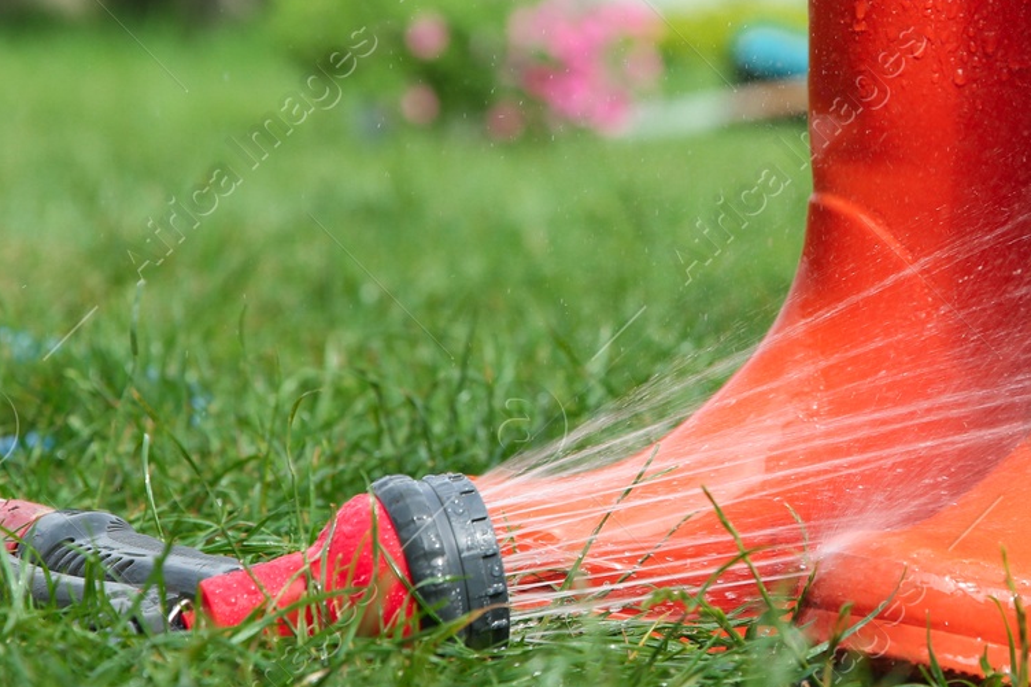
Distance of the nozzle handle from the lens? Answer in centimetres. Answer in JSON.
Answer:
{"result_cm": 84.9}
So how far away from us is point (x=119, y=610) in this picture? Answer in centimetres. Answer in JSON.
Answer:
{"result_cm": 82.9}
How far is point (x=383, y=546) located from the nozzle handle at pixel (x=118, y=554)? Answer in centimetres. Answer in JSON.
Answer:
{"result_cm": 8.9}
Point (x=438, y=595) — depth? Answer in centimetres. Answer in JSON.
Answer:
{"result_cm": 82.4}
Give me the depth of point (x=429, y=606). Answer in centimetres. Answer in JSON.
Answer:
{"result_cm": 82.2}
Distance from point (x=438, y=595) to point (x=429, y=606)? Answer in centimetres. Answer in JSON.
Answer:
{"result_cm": 0.4}
What's the z-distance of point (x=383, y=546) from the camera? Answer in centimetres. Answer in JSON.
Answer:
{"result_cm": 83.2}
